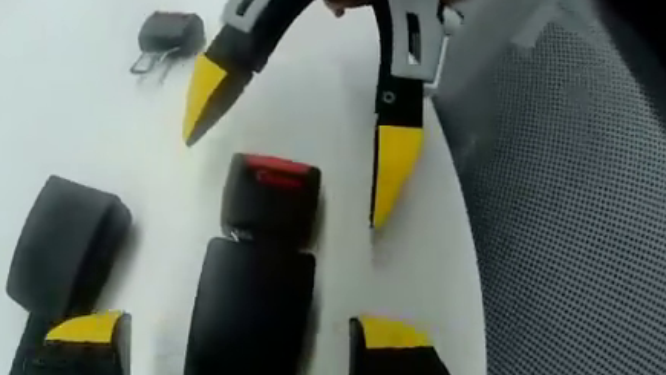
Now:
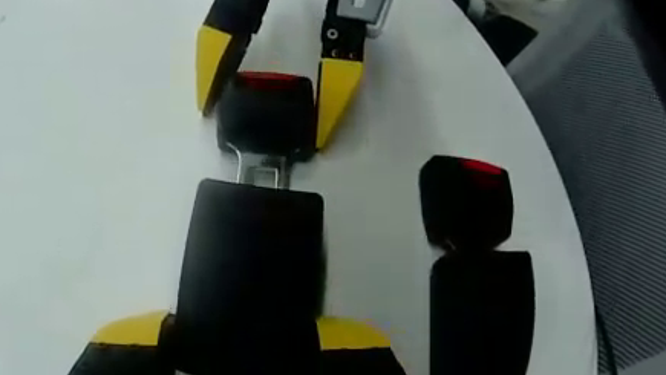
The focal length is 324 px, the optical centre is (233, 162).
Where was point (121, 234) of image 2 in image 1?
[6, 205]
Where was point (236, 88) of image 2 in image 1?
moved
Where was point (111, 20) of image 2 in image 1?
[47, 44]
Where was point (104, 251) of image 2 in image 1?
out of view
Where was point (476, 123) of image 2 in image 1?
[343, 126]
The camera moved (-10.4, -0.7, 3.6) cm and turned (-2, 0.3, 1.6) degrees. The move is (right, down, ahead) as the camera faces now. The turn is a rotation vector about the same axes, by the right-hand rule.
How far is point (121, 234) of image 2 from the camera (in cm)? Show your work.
In image 1: (6, 205)
Lens distortion: too large to triangulate
Depth by eye ≈ 15.0 cm
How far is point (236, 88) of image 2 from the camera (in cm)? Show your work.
In image 1: it moved, so can't triangulate
Depth by eye ≈ 17.0 cm
